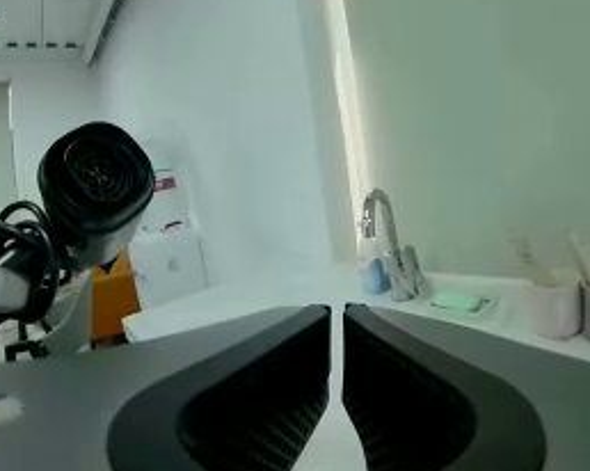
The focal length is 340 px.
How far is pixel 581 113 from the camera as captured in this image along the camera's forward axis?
0.498m

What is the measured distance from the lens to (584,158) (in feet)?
1.716

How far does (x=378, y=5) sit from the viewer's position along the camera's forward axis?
76.7 cm

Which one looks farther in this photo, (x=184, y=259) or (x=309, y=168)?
(x=184, y=259)

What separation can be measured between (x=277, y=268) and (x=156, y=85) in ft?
4.613

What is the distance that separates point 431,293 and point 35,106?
4296 mm

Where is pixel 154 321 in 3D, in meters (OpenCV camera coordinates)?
(-0.332, 0.211, 0.828)

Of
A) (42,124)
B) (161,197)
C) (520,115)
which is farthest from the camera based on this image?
(42,124)

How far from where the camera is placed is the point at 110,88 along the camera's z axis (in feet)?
9.301

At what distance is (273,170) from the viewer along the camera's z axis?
1.072 metres

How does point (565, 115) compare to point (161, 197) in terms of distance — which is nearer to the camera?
point (565, 115)

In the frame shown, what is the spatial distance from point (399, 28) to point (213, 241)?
1.167 metres

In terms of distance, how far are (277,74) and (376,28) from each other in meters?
0.320

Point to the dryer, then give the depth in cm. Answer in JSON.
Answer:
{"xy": [97, 179], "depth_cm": 19.3}

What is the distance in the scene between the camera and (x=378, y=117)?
88.1 cm

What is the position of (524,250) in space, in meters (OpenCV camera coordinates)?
(0.332, 0.036, 0.450)

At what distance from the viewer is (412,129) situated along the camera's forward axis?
808mm

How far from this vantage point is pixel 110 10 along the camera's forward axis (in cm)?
247.7
